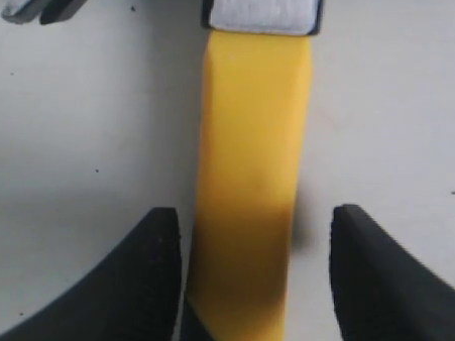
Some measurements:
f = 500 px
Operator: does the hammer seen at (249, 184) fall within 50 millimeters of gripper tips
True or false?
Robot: True.
